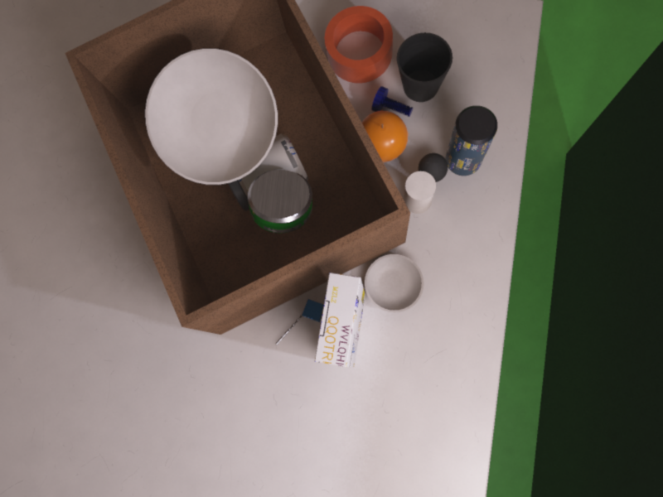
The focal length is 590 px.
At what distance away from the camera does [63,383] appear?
34.18 inches

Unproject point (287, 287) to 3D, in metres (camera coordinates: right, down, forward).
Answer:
(-0.056, 0.050, 0.768)

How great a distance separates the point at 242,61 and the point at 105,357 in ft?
1.53

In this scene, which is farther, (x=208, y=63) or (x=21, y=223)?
(x=21, y=223)

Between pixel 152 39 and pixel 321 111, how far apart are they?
0.26m

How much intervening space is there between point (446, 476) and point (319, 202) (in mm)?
422

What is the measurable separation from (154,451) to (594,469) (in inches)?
28.23

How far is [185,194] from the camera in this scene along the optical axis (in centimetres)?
90.6

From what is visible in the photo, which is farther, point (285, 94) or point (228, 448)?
point (285, 94)

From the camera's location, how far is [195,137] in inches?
32.77

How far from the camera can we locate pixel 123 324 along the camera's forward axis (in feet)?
2.88

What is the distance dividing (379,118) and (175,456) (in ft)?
1.82

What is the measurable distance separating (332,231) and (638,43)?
116.7 centimetres

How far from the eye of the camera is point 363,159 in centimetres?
79.1

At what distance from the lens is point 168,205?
0.89m

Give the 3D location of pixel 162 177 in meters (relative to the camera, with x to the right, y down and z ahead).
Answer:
(-0.260, -0.109, 0.915)

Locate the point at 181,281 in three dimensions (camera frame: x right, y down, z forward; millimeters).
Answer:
(-190, 41, 751)

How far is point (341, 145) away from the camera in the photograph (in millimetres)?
900

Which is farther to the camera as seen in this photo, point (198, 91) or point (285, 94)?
point (285, 94)

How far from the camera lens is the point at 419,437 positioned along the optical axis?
0.81 m

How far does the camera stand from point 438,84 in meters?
0.84
